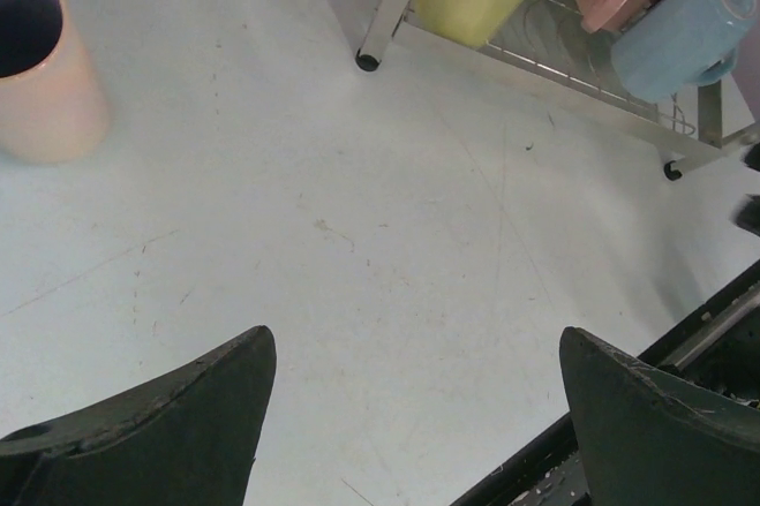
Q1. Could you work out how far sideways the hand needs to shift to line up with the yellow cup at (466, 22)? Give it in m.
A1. right by 0.041 m

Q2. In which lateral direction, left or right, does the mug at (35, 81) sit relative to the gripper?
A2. left

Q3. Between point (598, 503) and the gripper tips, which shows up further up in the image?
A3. the gripper tips

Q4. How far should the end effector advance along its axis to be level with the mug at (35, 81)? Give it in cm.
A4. approximately 17.6 cm

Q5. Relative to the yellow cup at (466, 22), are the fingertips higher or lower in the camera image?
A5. lower

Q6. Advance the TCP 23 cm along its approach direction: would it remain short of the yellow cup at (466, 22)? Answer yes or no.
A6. yes

